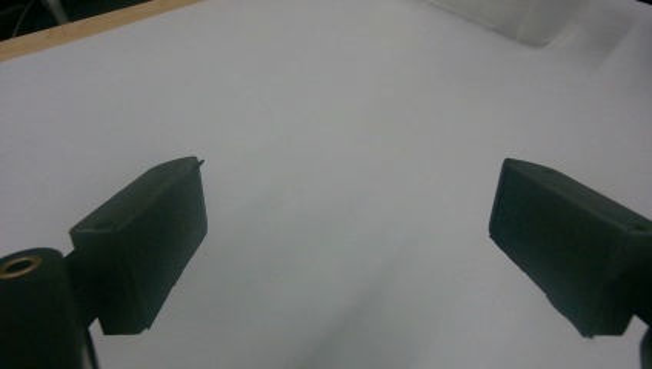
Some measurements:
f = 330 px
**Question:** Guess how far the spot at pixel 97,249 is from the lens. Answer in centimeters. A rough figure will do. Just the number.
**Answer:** 6

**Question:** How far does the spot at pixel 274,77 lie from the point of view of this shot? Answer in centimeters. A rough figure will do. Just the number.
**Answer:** 29

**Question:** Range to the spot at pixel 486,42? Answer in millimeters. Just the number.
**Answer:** 358

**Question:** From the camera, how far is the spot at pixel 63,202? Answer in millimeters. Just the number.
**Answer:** 195

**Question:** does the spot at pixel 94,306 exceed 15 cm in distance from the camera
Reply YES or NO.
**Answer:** NO

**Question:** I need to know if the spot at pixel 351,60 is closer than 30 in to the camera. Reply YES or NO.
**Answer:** YES

